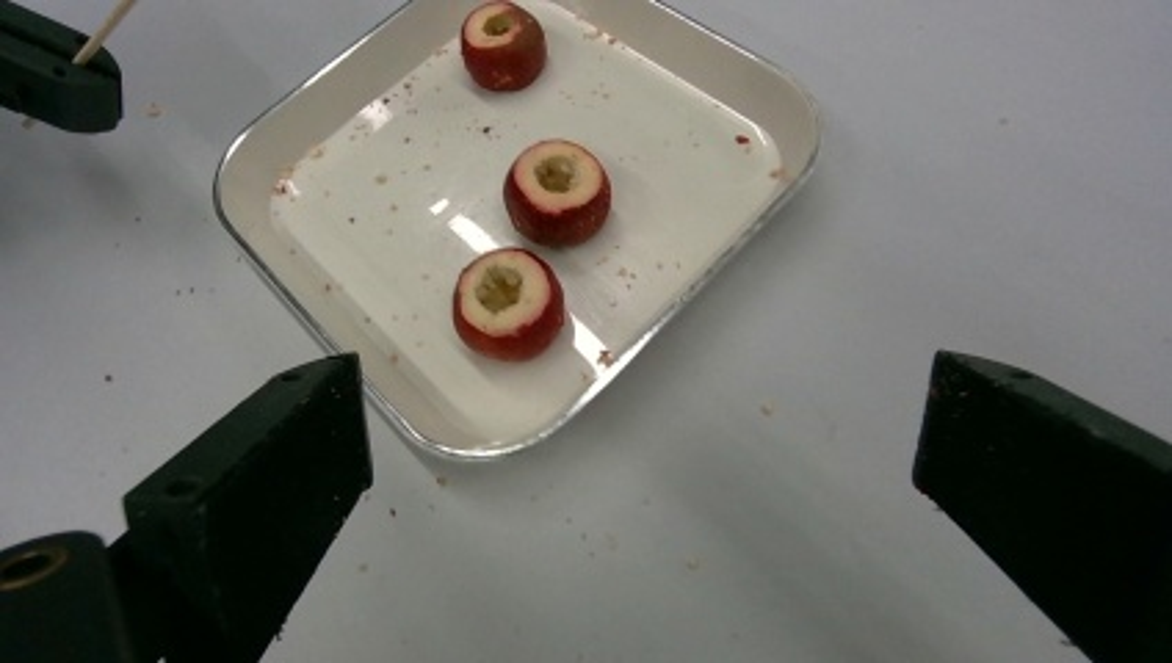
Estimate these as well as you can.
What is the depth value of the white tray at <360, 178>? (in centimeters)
It's roughly 20.5 centimeters from the lens.
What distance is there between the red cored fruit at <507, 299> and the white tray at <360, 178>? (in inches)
Around 3.2 inches, point to point.
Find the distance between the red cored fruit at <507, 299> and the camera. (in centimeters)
Somewhere near 16.2 centimeters.
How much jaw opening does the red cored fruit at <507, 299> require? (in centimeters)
I'd say 2.8 centimeters.
